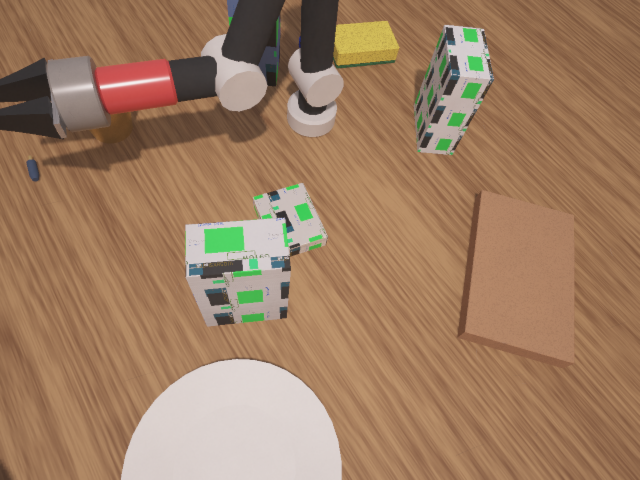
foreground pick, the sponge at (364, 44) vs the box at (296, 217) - the box
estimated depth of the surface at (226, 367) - 53 centimeters
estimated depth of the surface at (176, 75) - 50 centimeters
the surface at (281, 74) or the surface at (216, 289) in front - the surface at (216, 289)
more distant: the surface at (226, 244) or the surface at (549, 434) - the surface at (549, 434)
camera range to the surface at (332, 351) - 56 centimeters
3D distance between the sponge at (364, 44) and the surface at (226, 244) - 51 centimeters
